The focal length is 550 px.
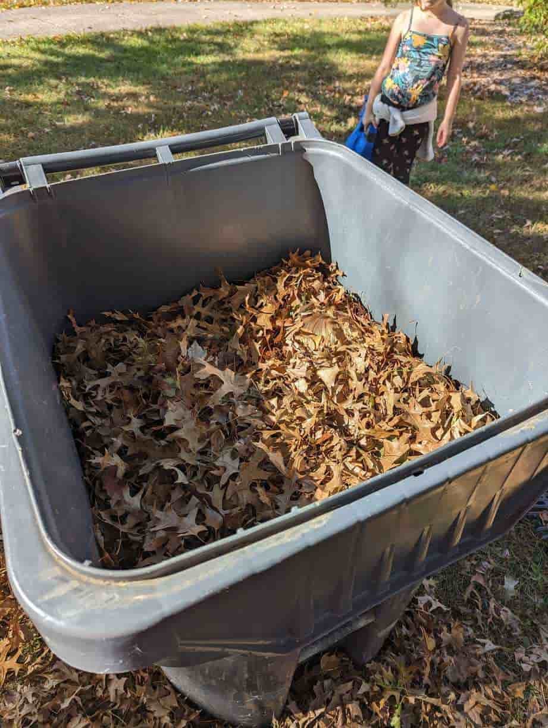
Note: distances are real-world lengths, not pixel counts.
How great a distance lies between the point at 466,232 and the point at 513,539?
4.93 feet

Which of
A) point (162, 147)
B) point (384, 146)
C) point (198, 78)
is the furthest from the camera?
point (198, 78)

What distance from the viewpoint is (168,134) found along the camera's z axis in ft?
19.0

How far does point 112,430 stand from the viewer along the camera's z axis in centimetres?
229

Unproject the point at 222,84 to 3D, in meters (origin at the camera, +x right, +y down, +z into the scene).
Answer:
(-0.68, -3.70, 7.27)

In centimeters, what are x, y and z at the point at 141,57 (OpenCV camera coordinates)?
(-195, -450, 807)

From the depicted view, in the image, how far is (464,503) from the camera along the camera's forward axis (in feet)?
4.35

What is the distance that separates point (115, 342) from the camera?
2602 mm

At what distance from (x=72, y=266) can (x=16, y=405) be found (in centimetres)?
125

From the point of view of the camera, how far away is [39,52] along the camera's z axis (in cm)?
798

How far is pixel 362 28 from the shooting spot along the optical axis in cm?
1033

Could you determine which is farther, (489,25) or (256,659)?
(489,25)

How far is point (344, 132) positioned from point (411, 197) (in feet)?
13.7

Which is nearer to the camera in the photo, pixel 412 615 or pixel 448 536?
pixel 448 536

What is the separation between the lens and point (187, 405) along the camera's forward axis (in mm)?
2426

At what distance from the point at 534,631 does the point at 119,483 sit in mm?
1830

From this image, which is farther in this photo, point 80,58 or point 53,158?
point 80,58

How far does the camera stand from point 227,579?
0.99 m

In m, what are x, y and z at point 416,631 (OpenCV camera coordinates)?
(0.58, 1.09, 2.24)

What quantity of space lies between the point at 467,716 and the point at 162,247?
2.33 meters

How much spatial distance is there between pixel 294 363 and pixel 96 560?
4.78 feet

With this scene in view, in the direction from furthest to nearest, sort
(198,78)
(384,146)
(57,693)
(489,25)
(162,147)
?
(489,25) > (198,78) > (384,146) > (162,147) > (57,693)

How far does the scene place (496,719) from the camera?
206cm
